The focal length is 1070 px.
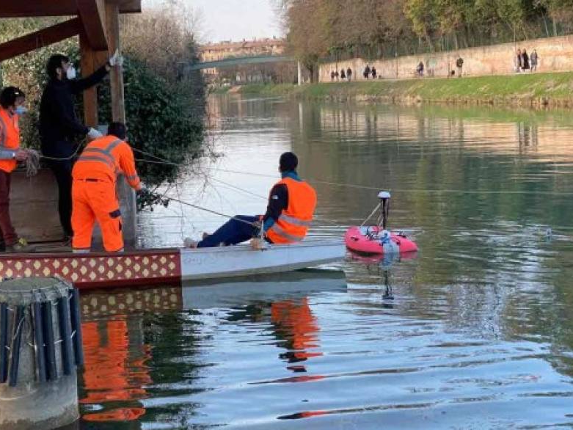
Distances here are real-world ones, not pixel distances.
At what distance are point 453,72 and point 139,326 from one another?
63.7 m

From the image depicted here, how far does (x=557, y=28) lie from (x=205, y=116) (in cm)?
3464

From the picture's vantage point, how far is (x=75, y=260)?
11.9 m

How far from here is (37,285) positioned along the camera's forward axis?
277 inches

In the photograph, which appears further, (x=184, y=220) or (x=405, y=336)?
(x=184, y=220)

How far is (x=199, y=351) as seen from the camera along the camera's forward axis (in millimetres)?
9278

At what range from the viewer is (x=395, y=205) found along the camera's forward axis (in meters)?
18.9

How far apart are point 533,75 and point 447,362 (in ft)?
158

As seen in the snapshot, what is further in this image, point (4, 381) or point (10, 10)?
point (10, 10)

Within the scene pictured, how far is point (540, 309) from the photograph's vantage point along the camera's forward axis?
1052 cm

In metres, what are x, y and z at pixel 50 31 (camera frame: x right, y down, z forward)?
(-2.96, -2.30, 13.37)

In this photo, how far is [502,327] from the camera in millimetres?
9729

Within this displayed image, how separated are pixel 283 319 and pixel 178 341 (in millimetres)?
1280

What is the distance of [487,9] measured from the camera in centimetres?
6459

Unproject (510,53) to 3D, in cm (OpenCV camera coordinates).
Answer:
(1278, -921, 6167)

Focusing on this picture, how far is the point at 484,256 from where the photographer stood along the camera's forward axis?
537 inches

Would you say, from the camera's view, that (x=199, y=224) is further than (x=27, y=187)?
Yes

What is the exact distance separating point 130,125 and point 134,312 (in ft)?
18.1

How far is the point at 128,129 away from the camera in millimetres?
15951

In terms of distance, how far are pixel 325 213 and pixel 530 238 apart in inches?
171

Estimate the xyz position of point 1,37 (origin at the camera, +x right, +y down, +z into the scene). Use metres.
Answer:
(-5.74, -3.56, 21.38)

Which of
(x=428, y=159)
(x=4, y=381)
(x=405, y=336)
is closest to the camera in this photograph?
(x=4, y=381)

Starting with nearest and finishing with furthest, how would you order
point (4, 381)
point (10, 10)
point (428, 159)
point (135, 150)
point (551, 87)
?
1. point (4, 381)
2. point (10, 10)
3. point (135, 150)
4. point (428, 159)
5. point (551, 87)
